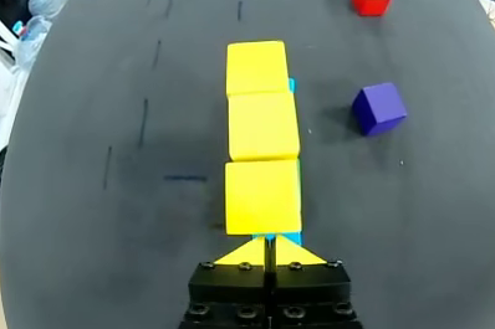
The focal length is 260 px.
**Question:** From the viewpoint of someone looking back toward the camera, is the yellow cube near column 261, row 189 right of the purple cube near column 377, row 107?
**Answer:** Yes

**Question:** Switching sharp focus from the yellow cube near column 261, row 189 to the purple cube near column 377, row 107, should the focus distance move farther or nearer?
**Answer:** Farther

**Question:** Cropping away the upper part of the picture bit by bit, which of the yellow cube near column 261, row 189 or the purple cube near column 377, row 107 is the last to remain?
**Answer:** The yellow cube

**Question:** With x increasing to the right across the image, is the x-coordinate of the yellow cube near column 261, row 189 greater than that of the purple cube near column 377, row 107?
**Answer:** No

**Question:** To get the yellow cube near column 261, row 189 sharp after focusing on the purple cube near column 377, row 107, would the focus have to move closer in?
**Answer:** Yes

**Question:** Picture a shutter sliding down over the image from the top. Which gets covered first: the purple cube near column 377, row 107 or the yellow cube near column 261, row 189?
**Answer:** The purple cube

